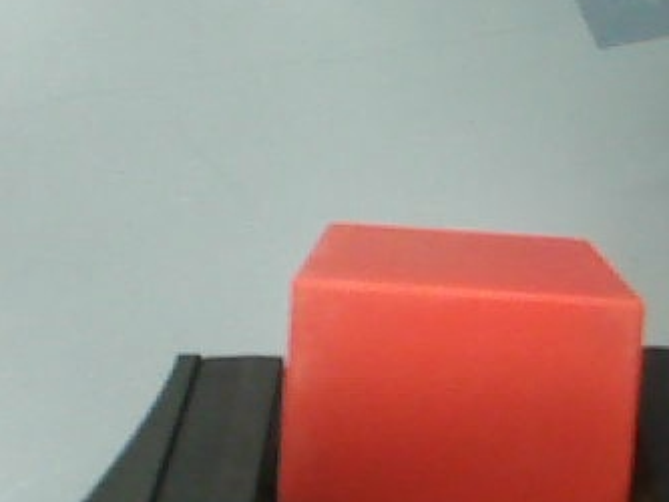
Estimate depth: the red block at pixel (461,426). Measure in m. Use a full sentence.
The camera is separated from the red block at pixel (461,426) by 0.092 m.
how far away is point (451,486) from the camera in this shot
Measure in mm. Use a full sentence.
The camera sees point (451,486) at a depth of 93 mm.
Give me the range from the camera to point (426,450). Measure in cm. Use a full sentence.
The camera sees point (426,450) at a depth of 9.3 cm.
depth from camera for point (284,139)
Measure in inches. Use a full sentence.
Point (284,139) is at a depth of 54.4 in.
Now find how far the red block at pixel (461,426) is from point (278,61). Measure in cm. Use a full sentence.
Point (278,61) and the red block at pixel (461,426) sit about 144.0 cm from each other.
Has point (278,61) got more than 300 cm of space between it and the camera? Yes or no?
no
